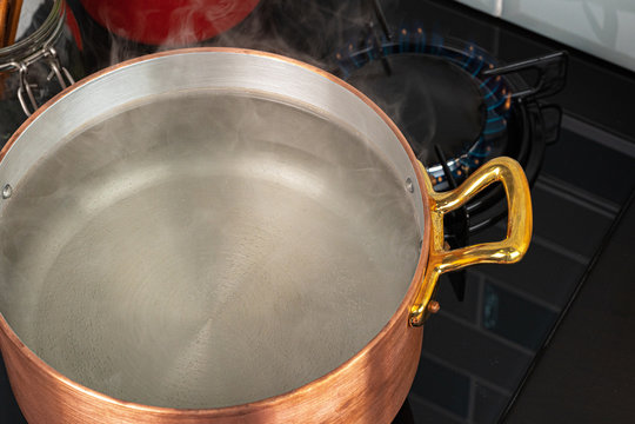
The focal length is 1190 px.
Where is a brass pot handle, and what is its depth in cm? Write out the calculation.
Location: (476, 250)
Endpoints: (409, 322), (521, 167)
Size in pixels = √((521 − 409)² + (322 − 167)²) = 191 px
Actual size ≈ 11.2 cm
Distance = focal length × actual size / size in pixels = 1190 × 11.2 / 191 = 69.8 cm
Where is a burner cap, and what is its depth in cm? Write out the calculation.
Location: (426, 101)
Endpoints: (367, 64), (479, 136)
Size in pixels = √((479 − 367)² + (136 − 64)²) = 133 px
Actual size ≈ 9.8 cm
Distance = focal length × actual size / size in pixels = 1190 × 9.8 / 133 = 87.7 cm
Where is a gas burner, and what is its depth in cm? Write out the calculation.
Location: (460, 104)
Endpoints: (347, 45), (542, 148)
Size in pixels = √((542 − 347)² + (148 − 45)²) = 221 px
Actual size ≈ 16.4 cm
Distance = focal length × actual size / size in pixels = 1190 × 16.4 / 221 = 88.3 cm
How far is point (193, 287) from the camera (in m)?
0.78
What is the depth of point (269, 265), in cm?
79.3
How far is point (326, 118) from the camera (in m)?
0.82
